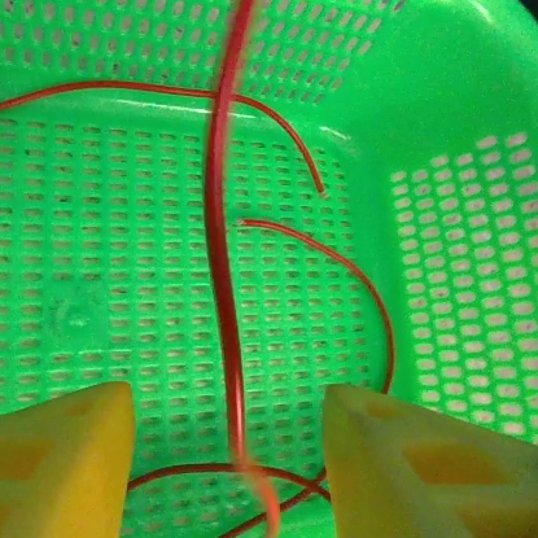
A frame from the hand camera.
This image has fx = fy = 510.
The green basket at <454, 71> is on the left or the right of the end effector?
Right

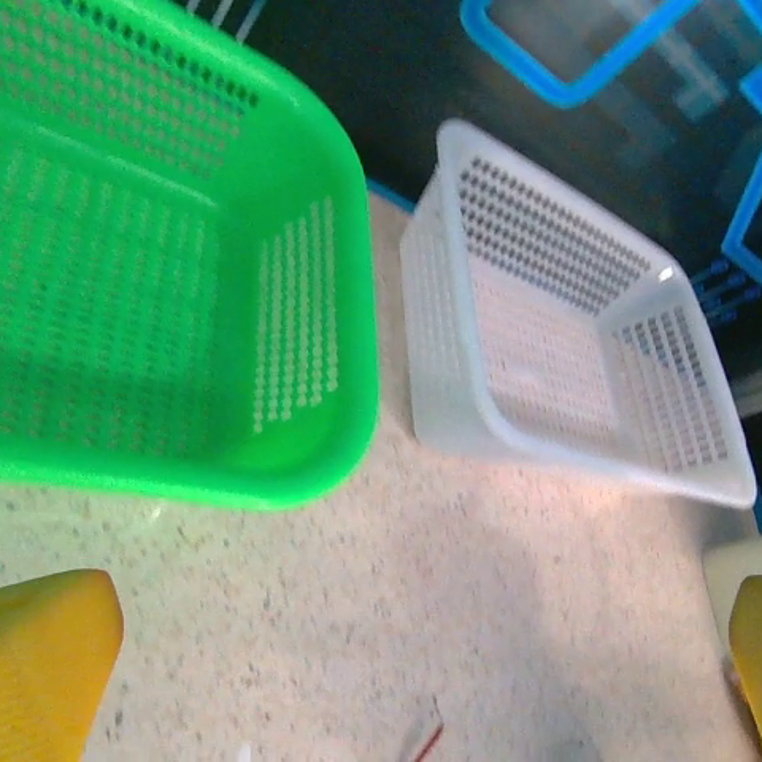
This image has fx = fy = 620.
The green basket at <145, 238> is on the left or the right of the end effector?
Left

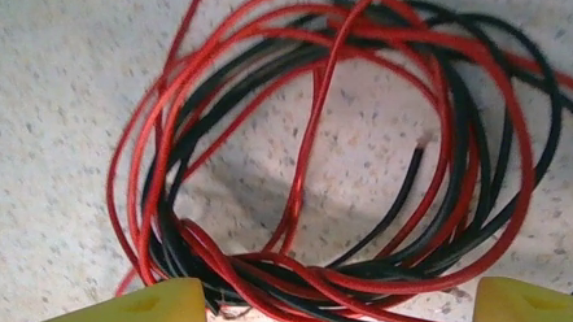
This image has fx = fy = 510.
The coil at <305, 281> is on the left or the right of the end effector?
Left

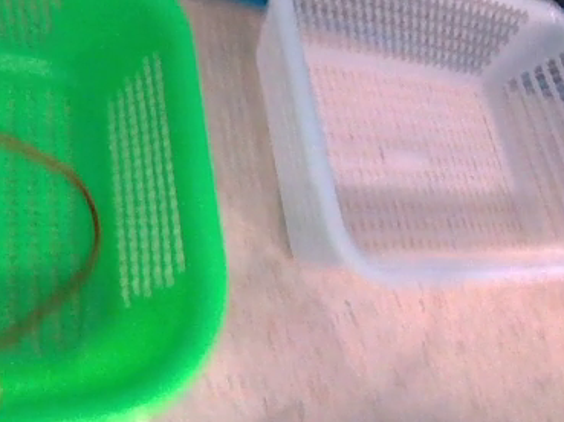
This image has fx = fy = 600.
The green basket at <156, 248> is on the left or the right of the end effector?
Left

